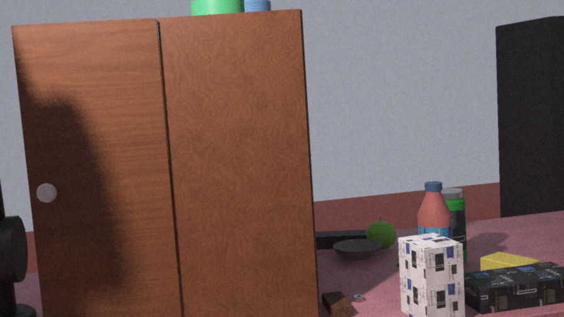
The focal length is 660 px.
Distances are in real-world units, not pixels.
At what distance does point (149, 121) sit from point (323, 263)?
549 mm

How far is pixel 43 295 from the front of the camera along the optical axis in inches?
38.44

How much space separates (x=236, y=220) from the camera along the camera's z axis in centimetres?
99.8

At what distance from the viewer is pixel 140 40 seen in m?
0.95

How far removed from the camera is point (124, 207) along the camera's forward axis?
3.203ft

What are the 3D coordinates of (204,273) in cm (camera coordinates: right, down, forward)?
(-11.8, 17.7, 100.7)

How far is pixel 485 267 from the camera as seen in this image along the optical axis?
1191 mm

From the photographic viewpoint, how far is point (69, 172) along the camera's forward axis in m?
0.96

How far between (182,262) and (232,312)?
110 millimetres

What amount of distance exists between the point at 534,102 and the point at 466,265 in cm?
89.6

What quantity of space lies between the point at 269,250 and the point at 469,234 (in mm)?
682

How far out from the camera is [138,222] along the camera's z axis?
981mm

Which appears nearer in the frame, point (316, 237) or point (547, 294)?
point (547, 294)

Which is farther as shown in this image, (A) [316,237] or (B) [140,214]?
(A) [316,237]

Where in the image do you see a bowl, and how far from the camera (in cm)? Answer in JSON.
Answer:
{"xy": [357, 246], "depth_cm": 141.9}

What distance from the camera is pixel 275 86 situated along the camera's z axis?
0.98m

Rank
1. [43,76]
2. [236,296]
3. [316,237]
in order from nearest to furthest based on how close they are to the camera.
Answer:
1. [43,76]
2. [236,296]
3. [316,237]

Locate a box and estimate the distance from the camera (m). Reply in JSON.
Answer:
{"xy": [431, 276], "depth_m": 0.966}

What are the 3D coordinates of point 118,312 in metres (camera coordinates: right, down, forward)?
(-0.247, 0.232, 0.992)

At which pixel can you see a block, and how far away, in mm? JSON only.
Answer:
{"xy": [337, 304], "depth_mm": 1051}
